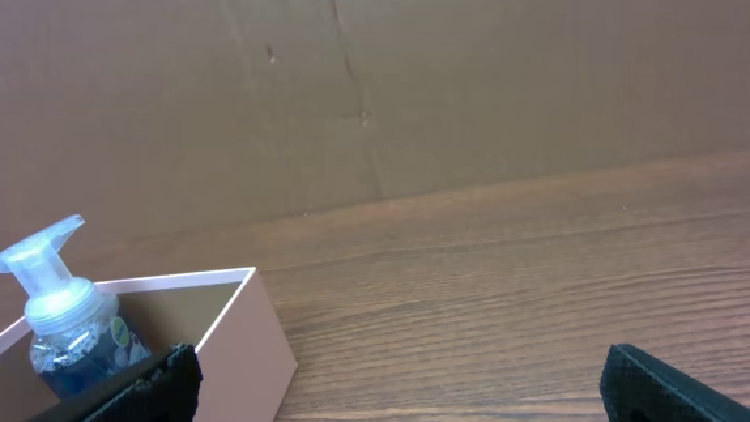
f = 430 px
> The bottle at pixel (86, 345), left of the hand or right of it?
From what I can see, left.
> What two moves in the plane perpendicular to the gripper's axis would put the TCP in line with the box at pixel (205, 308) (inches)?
Move 6.2 in left and 5.7 in down.
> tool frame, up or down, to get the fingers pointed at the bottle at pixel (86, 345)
Move down.
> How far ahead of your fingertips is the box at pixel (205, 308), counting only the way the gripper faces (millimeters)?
The box at pixel (205, 308) is 210 mm ahead.
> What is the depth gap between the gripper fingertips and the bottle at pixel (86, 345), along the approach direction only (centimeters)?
Approximately 14.9 cm.
